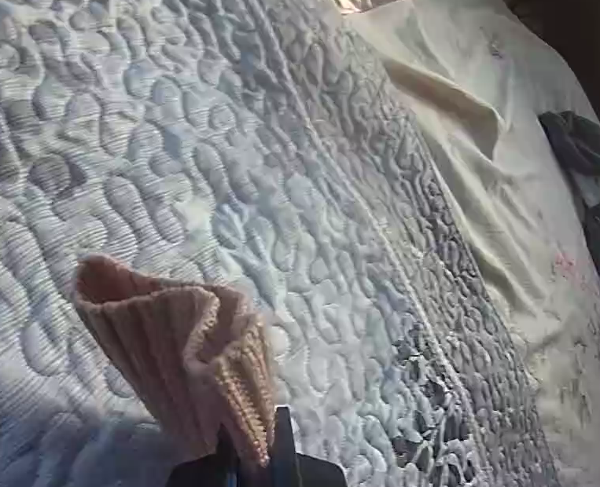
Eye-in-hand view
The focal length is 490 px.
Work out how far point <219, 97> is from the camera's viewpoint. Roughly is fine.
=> 0.29 m.
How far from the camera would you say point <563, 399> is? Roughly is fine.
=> 0.63 m.
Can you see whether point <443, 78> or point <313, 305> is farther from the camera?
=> Point <443, 78>.
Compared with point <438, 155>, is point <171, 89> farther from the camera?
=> No.
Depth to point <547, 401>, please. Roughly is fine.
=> 0.57 m.
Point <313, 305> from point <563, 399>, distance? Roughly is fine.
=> 0.55 m.
